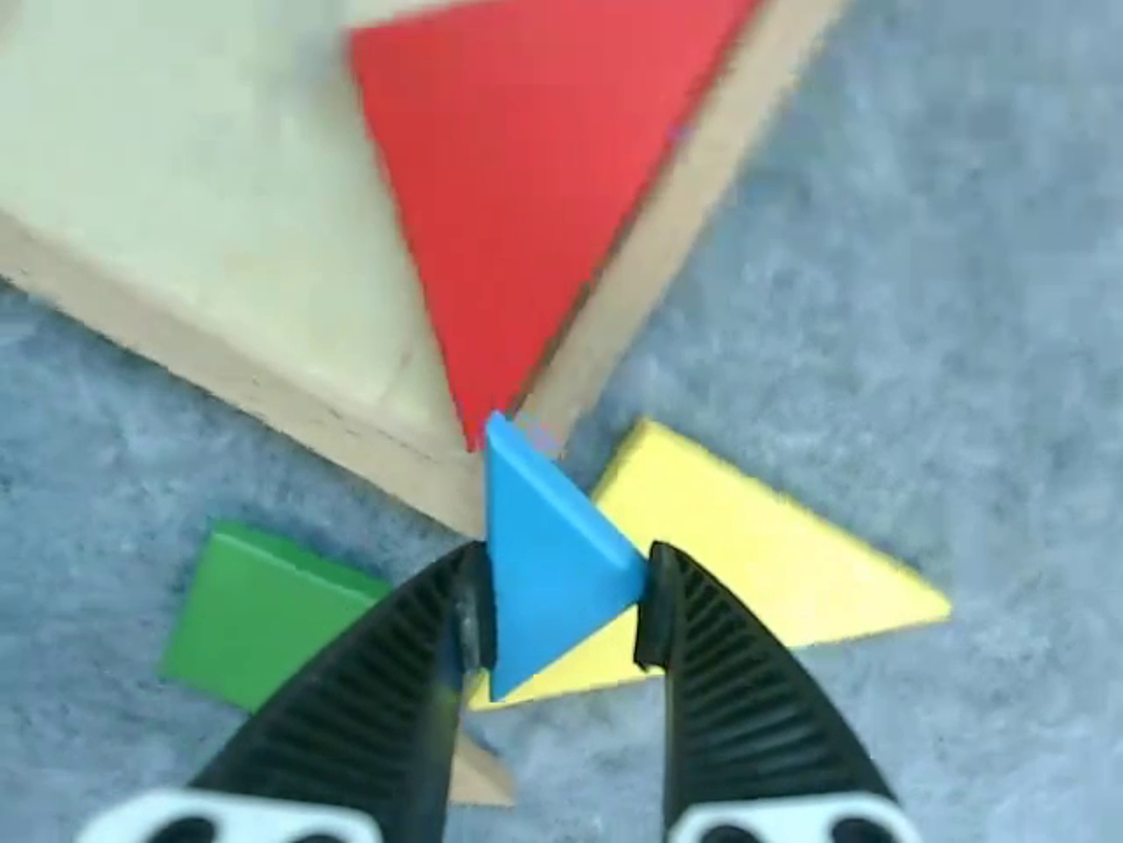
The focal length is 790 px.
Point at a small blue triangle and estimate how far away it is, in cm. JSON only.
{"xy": [537, 510], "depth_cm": 11.3}
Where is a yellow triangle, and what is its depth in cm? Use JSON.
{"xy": [772, 545], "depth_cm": 14.1}
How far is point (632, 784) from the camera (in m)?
0.17
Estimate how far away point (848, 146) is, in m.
0.13
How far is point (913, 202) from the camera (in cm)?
13.1
